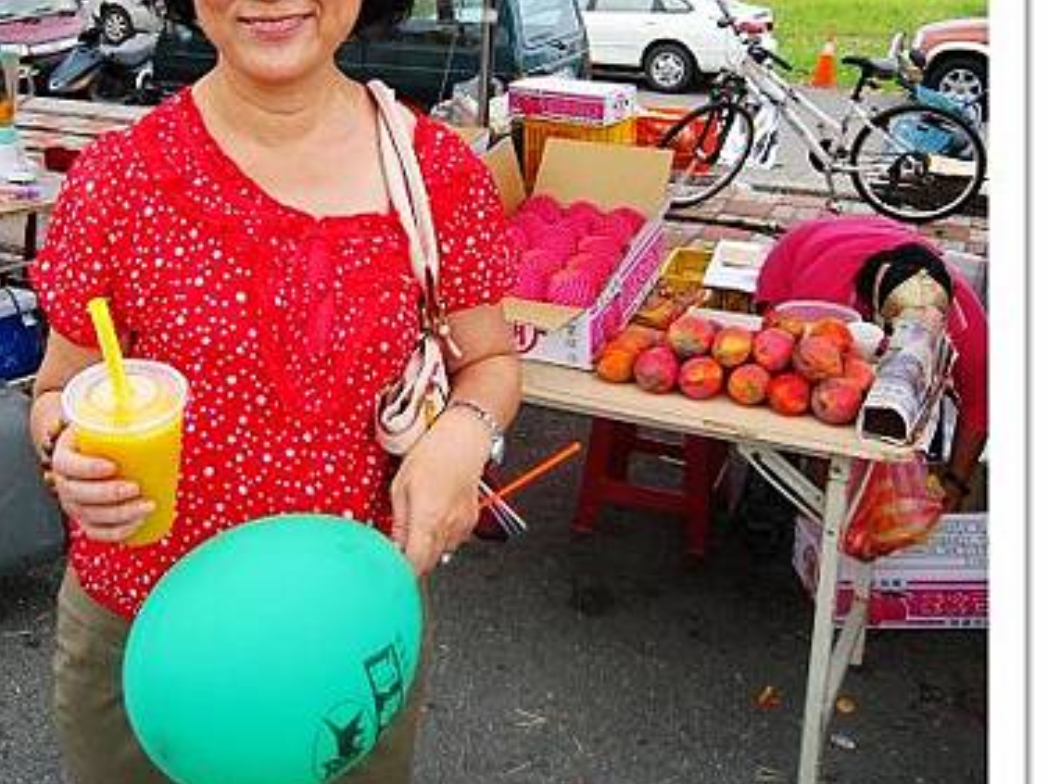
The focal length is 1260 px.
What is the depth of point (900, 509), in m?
2.613
